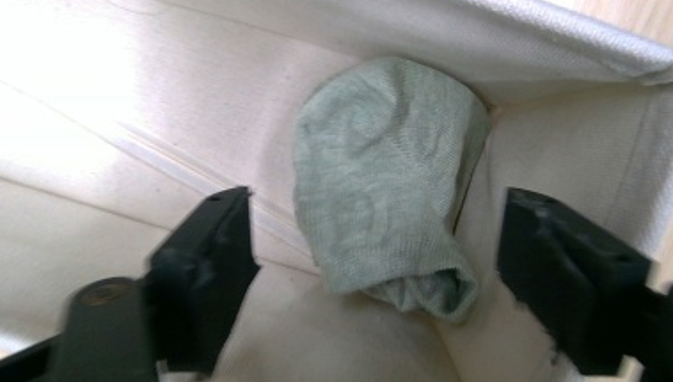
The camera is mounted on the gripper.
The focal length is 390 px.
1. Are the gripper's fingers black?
Yes, they are black.
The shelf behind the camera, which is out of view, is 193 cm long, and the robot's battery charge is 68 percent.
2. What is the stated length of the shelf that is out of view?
The stated length of the shelf is 193 cm.
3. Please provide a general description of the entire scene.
The photo looks down into a pale, fabric-lined container that holds a rumpled grey-green knitted item resembling a sock. Two dark gripper fingers extend into view from the lower left and the lower right. A light wood-toned surface is visible beyond the container's rim.
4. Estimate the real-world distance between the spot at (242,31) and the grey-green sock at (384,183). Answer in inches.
Around 3.9 inches
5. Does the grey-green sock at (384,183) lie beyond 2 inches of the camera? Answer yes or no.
Yes
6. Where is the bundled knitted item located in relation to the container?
It is lying inside the fabric-lined container, in one of its corners.
